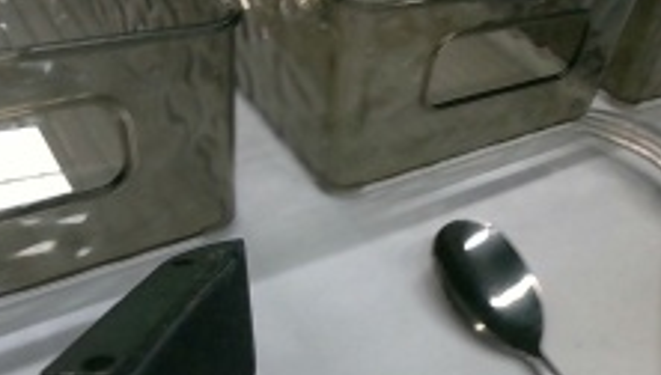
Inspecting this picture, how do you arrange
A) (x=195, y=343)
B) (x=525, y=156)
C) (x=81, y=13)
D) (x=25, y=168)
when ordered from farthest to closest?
1. (x=81, y=13)
2. (x=525, y=156)
3. (x=25, y=168)
4. (x=195, y=343)

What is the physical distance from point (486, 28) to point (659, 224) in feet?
0.362

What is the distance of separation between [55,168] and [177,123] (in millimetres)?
67

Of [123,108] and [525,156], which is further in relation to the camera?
[525,156]

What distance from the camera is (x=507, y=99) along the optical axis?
26.0 centimetres

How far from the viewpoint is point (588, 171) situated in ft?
0.900

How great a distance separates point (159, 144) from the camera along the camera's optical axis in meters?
0.192

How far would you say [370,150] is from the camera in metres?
0.237

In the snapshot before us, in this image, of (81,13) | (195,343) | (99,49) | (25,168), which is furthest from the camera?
(81,13)

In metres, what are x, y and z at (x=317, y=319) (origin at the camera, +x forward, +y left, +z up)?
(0.202, 0.004, -0.041)

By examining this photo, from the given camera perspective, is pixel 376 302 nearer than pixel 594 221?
Yes

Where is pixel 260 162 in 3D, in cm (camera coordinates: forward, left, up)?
(25.9, 2.6, 0.9)

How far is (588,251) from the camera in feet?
0.770

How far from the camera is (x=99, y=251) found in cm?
20.4

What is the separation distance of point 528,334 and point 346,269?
0.064 m

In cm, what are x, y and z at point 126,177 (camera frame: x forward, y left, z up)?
(19.3, 5.6, 0.2)

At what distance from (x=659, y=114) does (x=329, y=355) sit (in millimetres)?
232

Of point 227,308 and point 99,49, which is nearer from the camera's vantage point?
point 227,308

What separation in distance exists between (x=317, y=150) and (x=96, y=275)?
8.4cm

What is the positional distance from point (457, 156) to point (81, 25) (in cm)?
18.2

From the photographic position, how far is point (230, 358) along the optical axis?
0.092 metres

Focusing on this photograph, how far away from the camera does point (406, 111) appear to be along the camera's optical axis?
234 mm

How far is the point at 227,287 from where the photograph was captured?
3.61 inches
